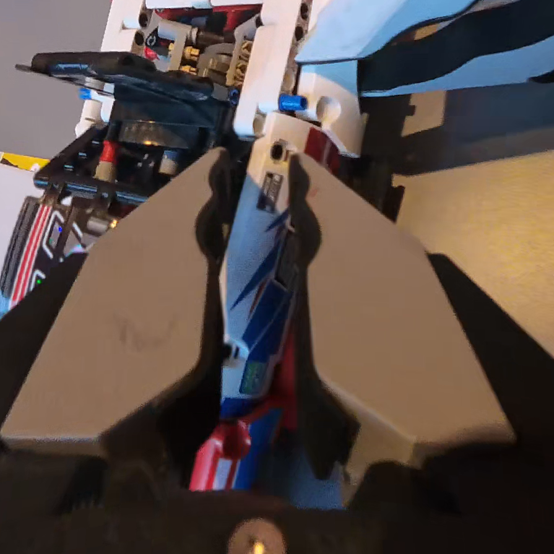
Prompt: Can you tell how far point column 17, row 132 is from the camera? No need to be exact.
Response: 0.31 meters

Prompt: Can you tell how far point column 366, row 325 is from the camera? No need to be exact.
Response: 0.08 meters

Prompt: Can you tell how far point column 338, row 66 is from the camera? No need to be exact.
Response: 0.15 meters

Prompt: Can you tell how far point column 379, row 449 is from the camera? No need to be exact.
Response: 0.07 meters

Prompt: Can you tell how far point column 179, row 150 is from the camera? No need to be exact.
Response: 0.17 meters

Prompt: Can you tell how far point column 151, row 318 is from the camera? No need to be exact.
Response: 0.08 meters

